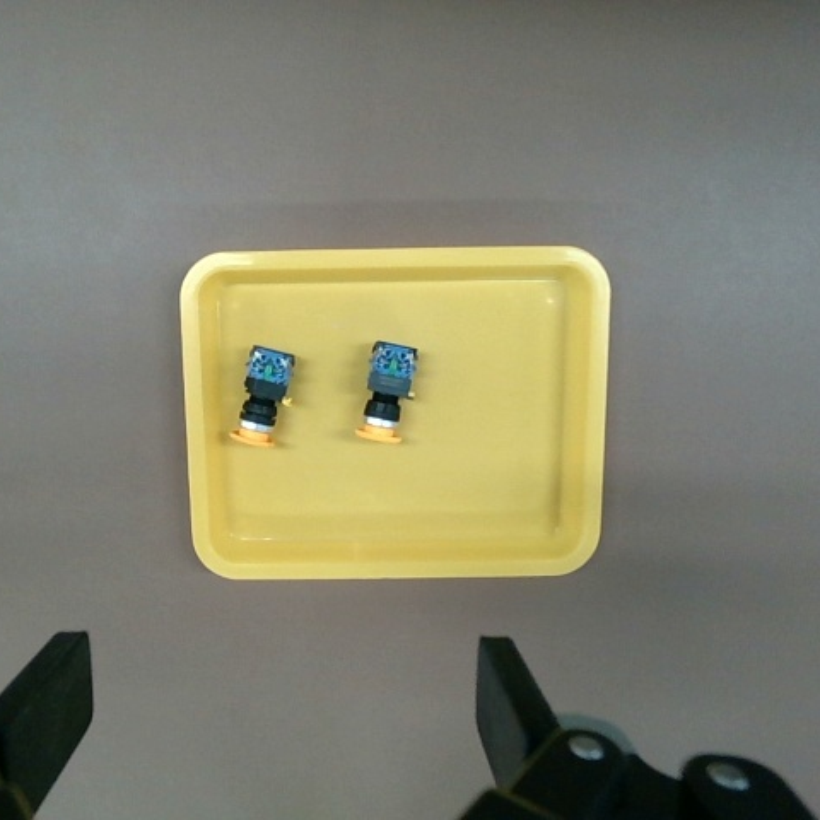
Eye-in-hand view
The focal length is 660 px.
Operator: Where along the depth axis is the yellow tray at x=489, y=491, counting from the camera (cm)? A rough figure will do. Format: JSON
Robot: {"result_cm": 56}
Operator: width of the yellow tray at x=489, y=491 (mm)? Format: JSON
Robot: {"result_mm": 329}
